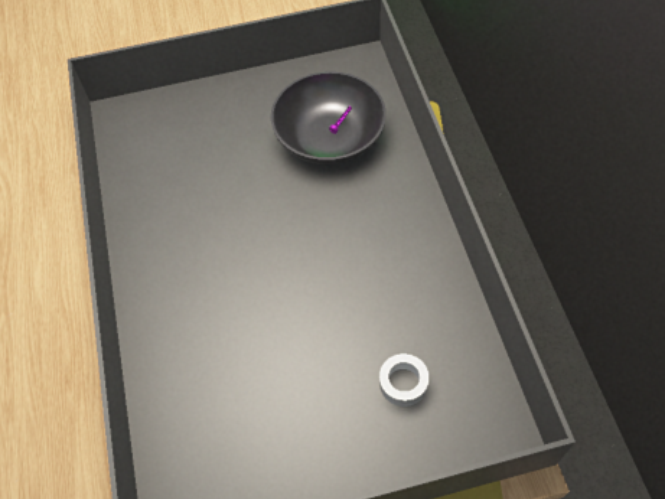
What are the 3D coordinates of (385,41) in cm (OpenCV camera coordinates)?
(7.0, -27.1, 97.4)

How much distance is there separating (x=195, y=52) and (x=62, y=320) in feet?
1.231

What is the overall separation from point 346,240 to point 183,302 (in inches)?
7.66

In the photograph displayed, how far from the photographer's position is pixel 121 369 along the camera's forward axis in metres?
0.769

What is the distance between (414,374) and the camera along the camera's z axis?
754 millimetres

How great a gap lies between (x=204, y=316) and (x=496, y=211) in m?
0.944

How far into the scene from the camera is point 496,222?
157.4 centimetres

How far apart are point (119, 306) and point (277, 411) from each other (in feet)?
0.711

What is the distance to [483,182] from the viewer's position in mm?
1631

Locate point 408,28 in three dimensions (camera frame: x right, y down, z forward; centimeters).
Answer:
(19.4, -56.0, 189.2)

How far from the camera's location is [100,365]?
0.696 metres

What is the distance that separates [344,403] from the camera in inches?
29.19

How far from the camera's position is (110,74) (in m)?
0.941

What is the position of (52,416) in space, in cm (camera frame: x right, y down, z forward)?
(-28.5, 17.0, 75.1)

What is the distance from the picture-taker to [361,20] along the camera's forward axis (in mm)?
971

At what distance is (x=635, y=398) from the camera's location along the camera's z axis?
123.7cm
